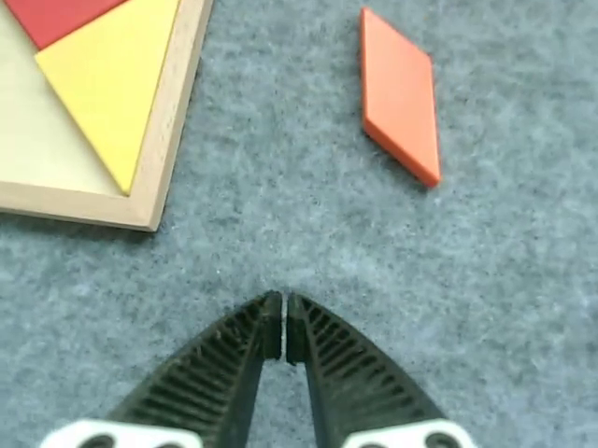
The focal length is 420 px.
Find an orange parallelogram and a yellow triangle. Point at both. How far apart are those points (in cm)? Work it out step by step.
Orange parallelogram: pixel (397, 77), depth: about 15.5 cm
Yellow triangle: pixel (103, 69), depth: about 15.7 cm
Difference across the image: about 10.9 cm
Depth difference = 15.7 - 15.5 = 0.2 cm
Total distance = sqrt(difference across the image^2 + depth difference^2) = sqrt(10.9^2 + 0.2^2) = 10.9 cm
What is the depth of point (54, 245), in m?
0.150
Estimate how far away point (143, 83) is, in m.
0.155
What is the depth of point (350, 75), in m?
0.166
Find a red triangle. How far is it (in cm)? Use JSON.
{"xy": [47, 19], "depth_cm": 16.2}
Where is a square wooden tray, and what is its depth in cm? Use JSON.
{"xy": [54, 177], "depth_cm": 15.4}
